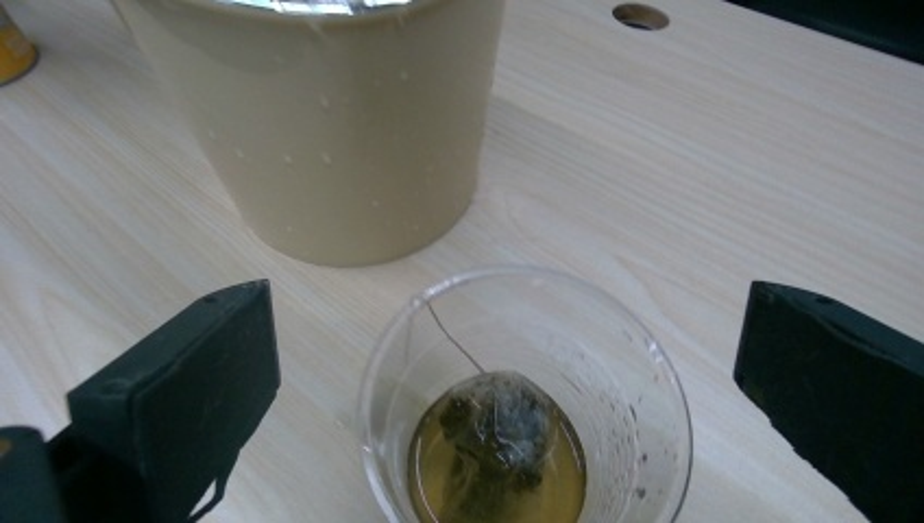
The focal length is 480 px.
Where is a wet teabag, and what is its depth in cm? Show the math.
Location: (497, 417)
Opposite edges: (454, 447), (552, 447)
Size in the image = 552 - 454 = 98 px
True size ≈ 3.1 cm
Depth = focal length · true size / size in the image = 480 · 3.1 / 98 = 15.2 cm
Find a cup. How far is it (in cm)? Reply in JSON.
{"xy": [332, 90], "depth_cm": 14.6}
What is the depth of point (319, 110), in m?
0.152
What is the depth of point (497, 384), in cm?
15.7
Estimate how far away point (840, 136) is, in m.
0.318
